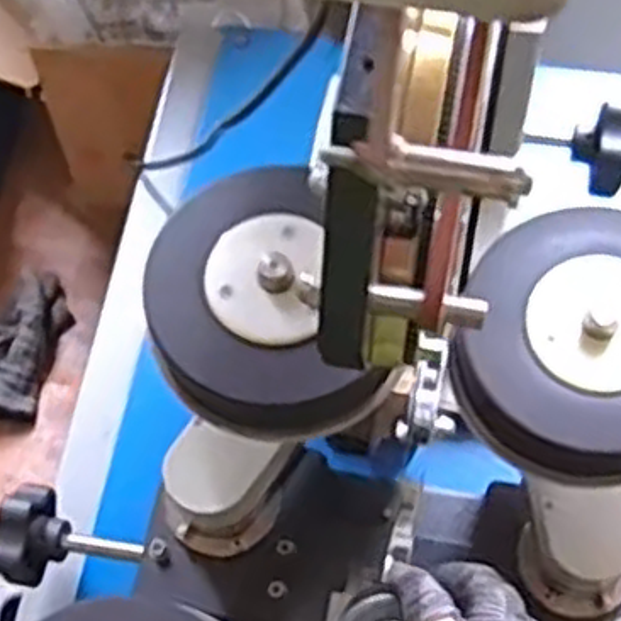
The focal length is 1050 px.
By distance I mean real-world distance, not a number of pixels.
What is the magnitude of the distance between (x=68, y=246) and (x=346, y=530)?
0.553 meters

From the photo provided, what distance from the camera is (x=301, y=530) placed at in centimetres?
64.0

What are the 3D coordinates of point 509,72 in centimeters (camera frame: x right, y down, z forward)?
(12.0, -14.1, 65.4)

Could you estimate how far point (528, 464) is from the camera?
0.516 meters

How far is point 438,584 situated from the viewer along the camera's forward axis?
1.598 feet

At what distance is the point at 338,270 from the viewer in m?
0.416

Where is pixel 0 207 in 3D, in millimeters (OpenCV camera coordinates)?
(-315, -101, 1111)

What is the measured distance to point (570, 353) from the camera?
502 millimetres

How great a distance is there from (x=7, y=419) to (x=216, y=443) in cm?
44.4

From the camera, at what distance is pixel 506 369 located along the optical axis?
0.508 metres

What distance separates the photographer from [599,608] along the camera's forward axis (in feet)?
1.932

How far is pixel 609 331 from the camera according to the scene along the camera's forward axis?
19.74 inches

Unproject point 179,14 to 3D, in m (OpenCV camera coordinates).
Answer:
(-0.114, -0.255, 0.973)

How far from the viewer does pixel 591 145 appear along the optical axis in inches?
27.37
